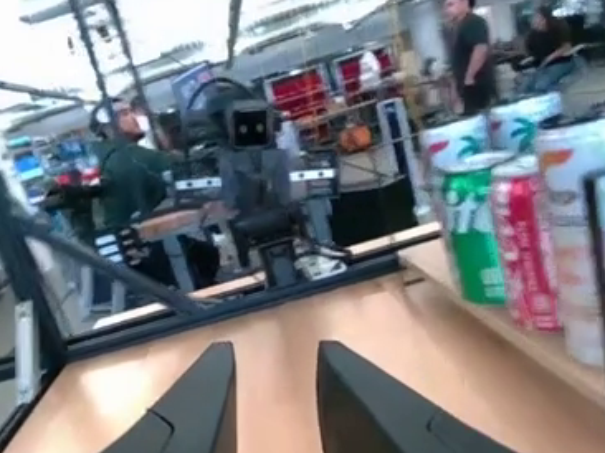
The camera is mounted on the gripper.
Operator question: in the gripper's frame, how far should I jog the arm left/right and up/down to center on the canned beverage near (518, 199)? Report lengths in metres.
0.186 to the right and 0.024 down
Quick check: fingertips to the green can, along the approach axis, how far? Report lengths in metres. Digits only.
0.327
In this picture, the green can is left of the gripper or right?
right
